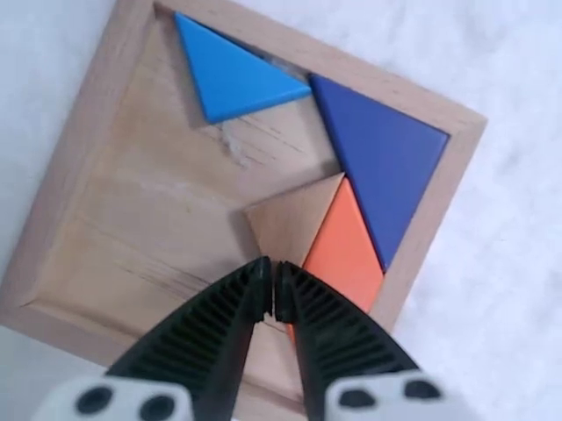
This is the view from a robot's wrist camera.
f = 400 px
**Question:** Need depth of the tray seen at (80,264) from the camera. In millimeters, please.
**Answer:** 133 millimeters

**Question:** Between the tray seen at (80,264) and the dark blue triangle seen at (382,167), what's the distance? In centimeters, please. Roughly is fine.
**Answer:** 10 centimeters

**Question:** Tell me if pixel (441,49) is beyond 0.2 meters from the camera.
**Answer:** no

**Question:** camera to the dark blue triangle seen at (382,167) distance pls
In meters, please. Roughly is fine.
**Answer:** 0.13 meters

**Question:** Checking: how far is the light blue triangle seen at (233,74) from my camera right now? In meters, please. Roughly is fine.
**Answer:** 0.12 meters

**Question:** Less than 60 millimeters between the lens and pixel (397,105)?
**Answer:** no

